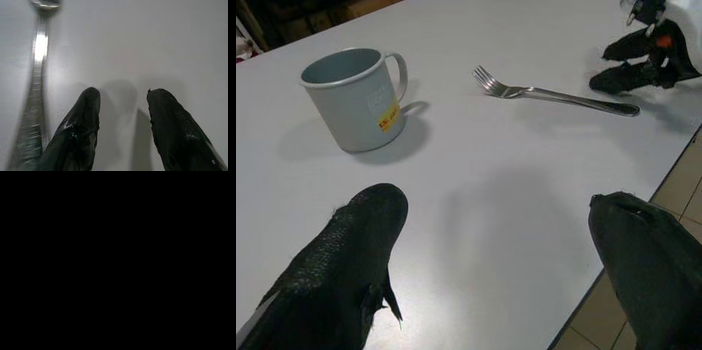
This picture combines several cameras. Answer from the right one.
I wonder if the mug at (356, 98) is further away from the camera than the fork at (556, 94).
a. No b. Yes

a. No

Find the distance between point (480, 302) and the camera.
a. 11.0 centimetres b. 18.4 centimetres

b. 18.4 centimetres

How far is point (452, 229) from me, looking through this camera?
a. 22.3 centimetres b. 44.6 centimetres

a. 22.3 centimetres

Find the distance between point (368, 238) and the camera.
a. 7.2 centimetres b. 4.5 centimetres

a. 7.2 centimetres

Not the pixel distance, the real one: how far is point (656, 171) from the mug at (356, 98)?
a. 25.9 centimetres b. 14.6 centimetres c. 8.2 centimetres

a. 25.9 centimetres

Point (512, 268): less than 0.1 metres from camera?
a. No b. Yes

a. No

